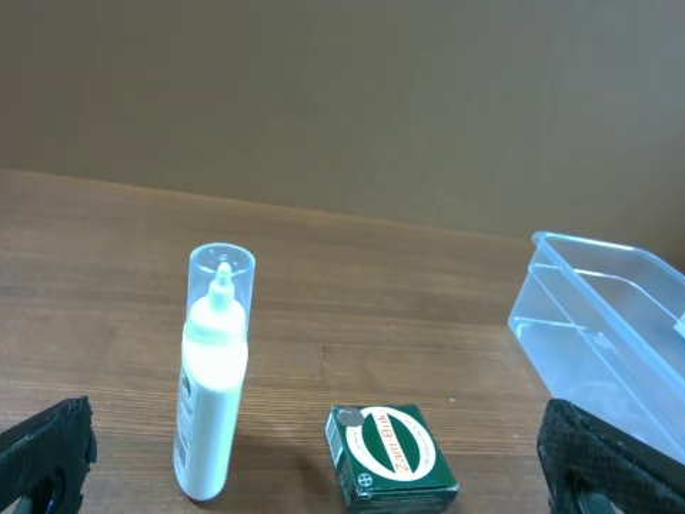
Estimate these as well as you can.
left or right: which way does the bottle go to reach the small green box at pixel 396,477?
right
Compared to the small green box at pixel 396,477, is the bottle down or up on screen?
up
